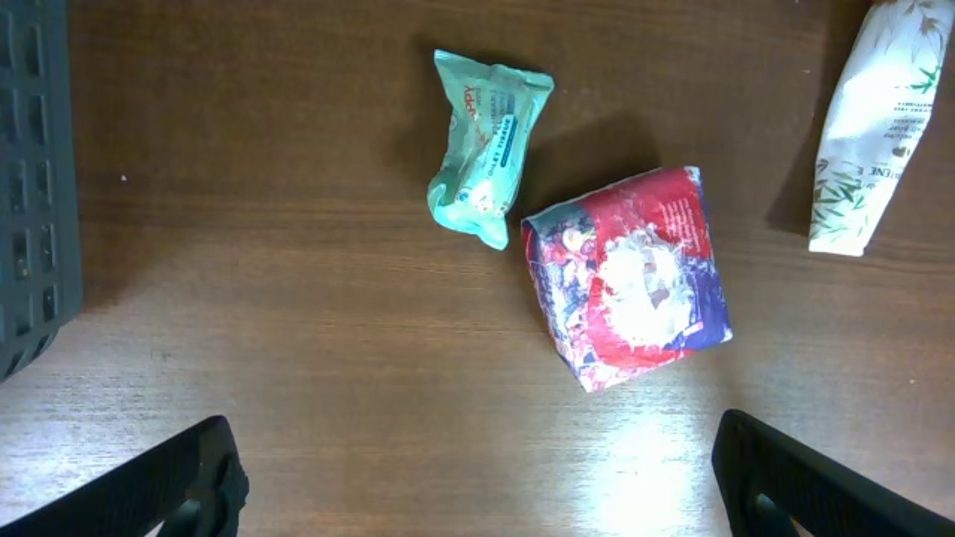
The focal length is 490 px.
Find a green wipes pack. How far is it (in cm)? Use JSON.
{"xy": [496, 94], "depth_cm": 31.2}
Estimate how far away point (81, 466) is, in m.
0.36
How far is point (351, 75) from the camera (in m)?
0.34
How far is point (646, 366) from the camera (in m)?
0.35
